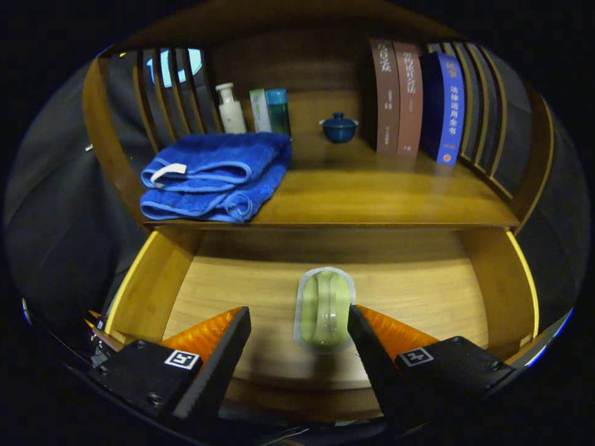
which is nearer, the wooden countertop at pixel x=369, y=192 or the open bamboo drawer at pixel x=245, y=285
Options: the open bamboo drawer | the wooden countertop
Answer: the wooden countertop
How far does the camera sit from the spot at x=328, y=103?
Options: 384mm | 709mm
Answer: 384mm
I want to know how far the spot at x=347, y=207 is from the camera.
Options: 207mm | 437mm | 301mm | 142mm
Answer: 207mm
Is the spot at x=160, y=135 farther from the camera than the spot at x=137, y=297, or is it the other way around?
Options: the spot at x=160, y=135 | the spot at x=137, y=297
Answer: the spot at x=160, y=135
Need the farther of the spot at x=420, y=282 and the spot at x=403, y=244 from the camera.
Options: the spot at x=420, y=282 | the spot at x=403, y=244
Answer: the spot at x=403, y=244
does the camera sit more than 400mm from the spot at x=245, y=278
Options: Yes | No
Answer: No
